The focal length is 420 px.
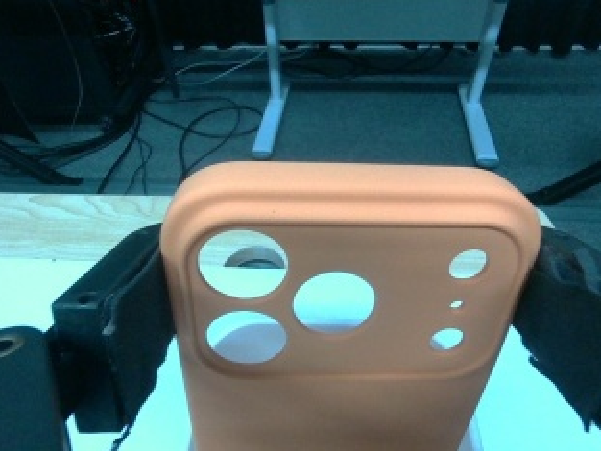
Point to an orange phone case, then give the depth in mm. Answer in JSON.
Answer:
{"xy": [346, 377], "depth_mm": 91}

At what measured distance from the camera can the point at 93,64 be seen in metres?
1.35

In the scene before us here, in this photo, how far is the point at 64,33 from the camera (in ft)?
4.05

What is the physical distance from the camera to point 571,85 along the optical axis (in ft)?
5.59

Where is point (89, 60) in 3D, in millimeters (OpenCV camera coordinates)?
(-678, -531, 1330)

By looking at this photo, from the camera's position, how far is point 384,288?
8.1 centimetres

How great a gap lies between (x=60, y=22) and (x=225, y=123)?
0.60 metres

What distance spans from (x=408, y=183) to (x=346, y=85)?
1787 millimetres

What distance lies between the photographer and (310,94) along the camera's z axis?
1.72 metres

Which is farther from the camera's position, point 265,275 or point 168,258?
point 265,275

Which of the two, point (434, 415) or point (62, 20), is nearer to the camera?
point (434, 415)

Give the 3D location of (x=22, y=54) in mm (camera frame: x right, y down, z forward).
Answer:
(-792, -487, 1176)

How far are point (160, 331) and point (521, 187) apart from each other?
4.693 feet

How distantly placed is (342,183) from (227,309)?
3.4 cm

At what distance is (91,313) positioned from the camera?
6.3cm

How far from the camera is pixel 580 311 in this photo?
70 millimetres

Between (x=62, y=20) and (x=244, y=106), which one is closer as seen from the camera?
(x=62, y=20)

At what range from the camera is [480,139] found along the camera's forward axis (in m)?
1.41
